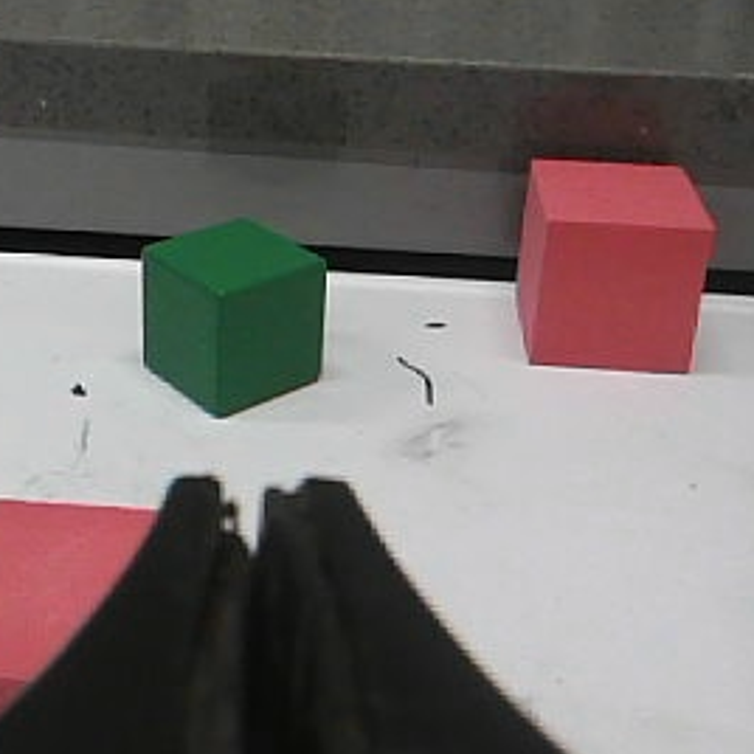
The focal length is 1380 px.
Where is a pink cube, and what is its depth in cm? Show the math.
Location: (620, 234)
Endpoints: (610, 365), (623, 163)
Size in the image = sqrt((623 - 610)^2 + (365 - 163)^2) = 202 px
Real size ≈ 7.9 cm
Distance from the camera = focal length * real size / size in the image = 1380 * 7.9 / 202 = 54.0 cm
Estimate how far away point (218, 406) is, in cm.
47.4
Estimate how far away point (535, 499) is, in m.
0.443
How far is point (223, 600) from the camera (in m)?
0.102
